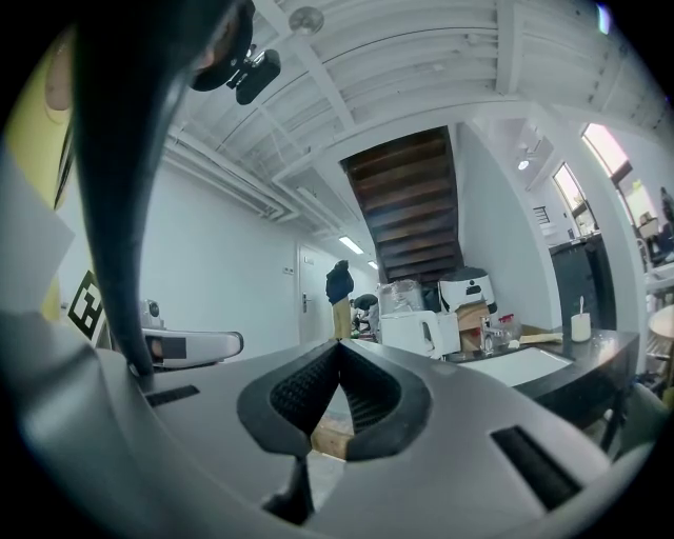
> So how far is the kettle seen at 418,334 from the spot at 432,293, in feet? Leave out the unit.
6.7
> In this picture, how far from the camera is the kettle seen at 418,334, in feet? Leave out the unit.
1.5
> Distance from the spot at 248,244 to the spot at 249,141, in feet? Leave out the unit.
4.3
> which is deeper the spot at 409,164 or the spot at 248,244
spot at 248,244
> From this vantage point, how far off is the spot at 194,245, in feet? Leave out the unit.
4.7
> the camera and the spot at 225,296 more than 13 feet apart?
no
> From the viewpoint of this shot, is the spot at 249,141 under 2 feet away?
no
